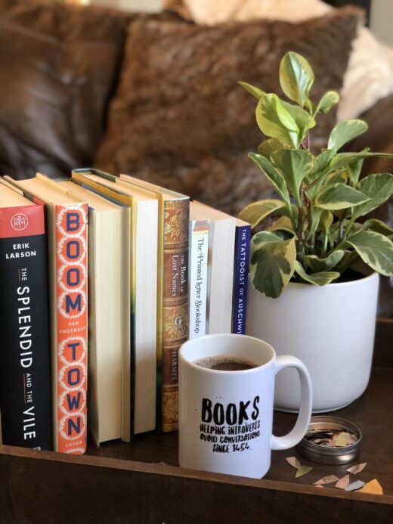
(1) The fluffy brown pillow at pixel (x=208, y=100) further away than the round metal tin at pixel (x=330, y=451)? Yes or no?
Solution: Yes
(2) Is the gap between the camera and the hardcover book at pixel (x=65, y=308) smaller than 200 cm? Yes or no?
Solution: Yes
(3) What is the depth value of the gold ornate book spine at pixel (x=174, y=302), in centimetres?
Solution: Roughly 94.4 cm from the viewpoint.
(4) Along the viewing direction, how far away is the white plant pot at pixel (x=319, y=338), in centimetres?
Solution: Close to 96.8 cm.
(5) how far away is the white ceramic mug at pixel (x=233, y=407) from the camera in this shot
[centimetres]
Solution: 85.1 cm from the camera.
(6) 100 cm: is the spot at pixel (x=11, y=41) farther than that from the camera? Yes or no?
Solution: Yes
